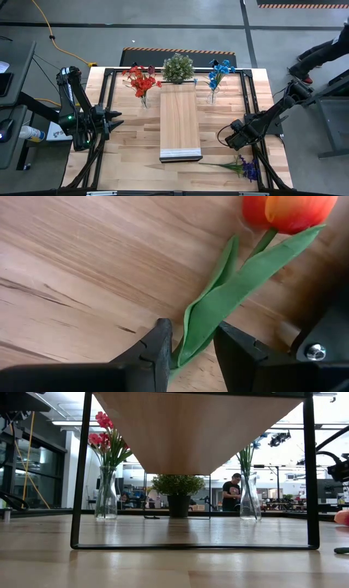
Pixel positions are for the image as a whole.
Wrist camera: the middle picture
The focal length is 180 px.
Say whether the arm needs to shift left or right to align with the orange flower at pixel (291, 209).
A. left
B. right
B
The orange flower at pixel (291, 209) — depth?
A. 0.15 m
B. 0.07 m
B
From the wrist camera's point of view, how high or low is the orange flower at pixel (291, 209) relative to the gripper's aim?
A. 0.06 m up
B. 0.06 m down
A
